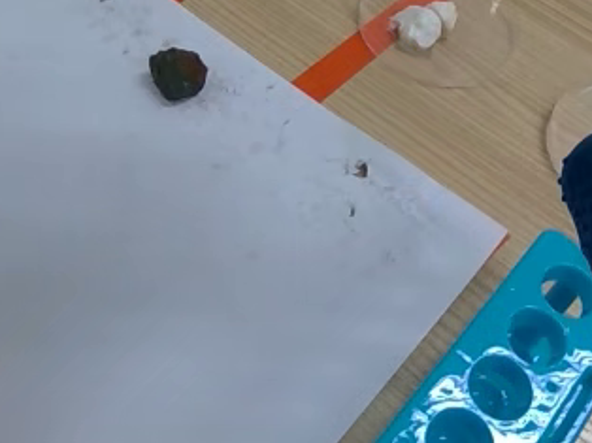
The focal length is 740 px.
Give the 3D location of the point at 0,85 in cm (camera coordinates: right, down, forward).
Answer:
(-14.2, -6.6, 35.8)

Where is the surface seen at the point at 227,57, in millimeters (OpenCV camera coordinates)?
(-36, -86, 380)

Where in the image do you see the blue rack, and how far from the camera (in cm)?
(477,426), 27.6 cm

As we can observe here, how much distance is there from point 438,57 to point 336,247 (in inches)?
5.36

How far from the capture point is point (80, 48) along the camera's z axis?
0.376 m

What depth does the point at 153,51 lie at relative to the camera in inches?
14.91

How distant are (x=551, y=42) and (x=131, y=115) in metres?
0.239

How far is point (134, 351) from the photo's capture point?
11.63 inches

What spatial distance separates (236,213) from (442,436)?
0.416 feet

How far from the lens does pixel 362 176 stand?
0.348 metres

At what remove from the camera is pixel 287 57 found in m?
0.385

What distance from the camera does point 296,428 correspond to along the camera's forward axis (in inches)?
11.20

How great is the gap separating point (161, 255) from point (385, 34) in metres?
0.178

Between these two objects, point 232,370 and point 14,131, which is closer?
point 232,370

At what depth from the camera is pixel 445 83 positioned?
386 millimetres

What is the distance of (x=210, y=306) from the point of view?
30.8 centimetres

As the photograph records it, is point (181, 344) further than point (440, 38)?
No

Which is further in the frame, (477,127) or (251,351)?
(477,127)
